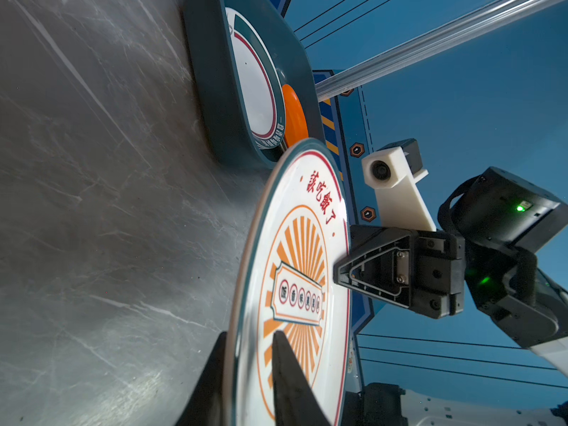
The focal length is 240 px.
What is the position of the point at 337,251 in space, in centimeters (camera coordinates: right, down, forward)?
(4.4, 3.1, 21.2)

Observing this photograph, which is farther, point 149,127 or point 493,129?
point 493,129

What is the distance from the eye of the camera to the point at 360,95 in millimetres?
811

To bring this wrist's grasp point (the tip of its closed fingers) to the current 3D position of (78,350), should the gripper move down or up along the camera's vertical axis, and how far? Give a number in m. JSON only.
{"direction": "down", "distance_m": 0.038}

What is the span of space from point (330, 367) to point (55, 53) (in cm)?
30.7

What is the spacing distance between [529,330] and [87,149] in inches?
16.95

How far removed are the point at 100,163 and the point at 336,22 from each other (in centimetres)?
63.8

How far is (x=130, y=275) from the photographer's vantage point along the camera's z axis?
185 mm

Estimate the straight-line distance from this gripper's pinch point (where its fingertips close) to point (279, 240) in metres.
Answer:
0.045

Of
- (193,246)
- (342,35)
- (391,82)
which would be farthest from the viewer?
(391,82)

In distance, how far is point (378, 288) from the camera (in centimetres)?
23.3

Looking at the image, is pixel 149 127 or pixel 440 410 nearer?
pixel 149 127

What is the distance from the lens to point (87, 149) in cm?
16.6

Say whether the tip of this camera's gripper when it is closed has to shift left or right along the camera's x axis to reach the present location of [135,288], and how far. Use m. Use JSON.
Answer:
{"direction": "left", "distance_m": 0.112}

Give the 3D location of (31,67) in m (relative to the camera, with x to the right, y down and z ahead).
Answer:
(-0.173, -0.094, 0.141)

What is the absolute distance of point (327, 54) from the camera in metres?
0.700

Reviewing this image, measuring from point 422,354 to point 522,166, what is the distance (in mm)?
520

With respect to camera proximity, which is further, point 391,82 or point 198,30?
point 391,82

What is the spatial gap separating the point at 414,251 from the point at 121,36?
1.094 feet

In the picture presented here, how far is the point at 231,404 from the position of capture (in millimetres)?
60

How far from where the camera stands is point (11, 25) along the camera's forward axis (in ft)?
0.437

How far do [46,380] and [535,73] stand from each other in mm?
988

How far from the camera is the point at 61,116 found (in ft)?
0.502

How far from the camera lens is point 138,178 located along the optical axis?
202 mm

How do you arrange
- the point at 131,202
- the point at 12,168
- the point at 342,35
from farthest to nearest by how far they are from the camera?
the point at 342,35 > the point at 131,202 > the point at 12,168

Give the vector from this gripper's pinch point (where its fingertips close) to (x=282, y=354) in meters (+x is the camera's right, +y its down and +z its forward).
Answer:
(0.012, -0.006, -0.015)

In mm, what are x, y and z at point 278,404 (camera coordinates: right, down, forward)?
(-2, 51, 69)
